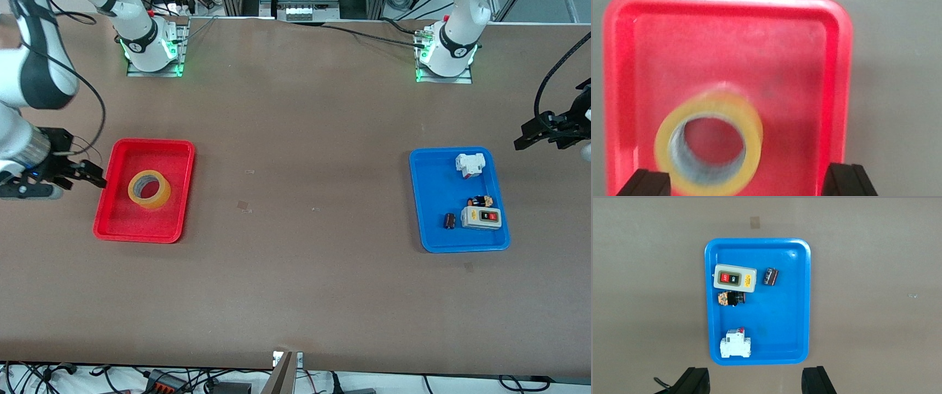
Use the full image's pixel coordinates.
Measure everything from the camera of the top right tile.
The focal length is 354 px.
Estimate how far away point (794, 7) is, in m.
0.373
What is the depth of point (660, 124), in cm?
41.8
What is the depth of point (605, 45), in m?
0.381
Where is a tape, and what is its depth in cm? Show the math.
Pixel: (752, 147)
Opposite edges: (654, 146), (760, 146)
Size in the image = 760 - 654 = 106 px
Actual size: about 11.4 cm
Depth = focal length * actual size / size in the image = 354 * 11.4 / 106 = 38.1 cm
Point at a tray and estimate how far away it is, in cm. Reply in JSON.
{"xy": [836, 114], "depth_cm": 38.2}
